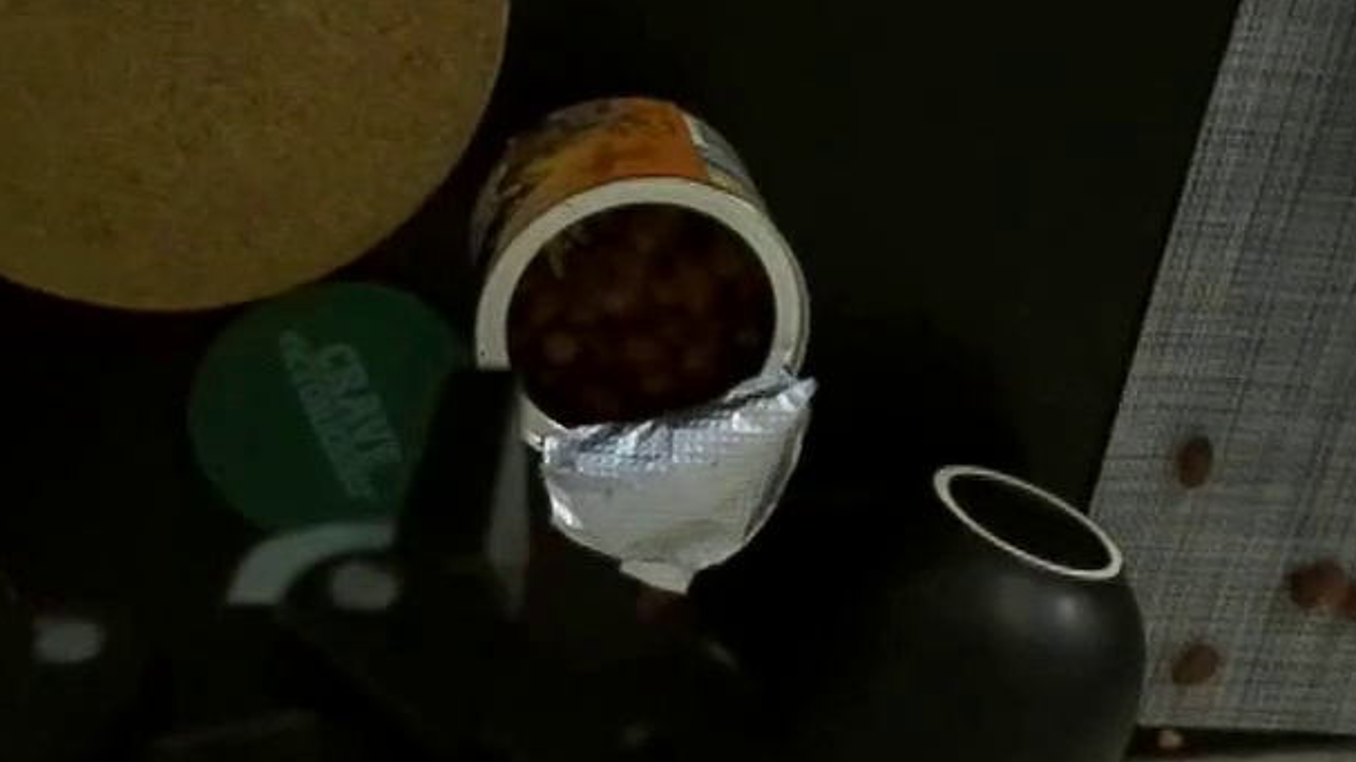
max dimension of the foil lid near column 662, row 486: 6.3cm
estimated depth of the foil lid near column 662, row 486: 41.8cm
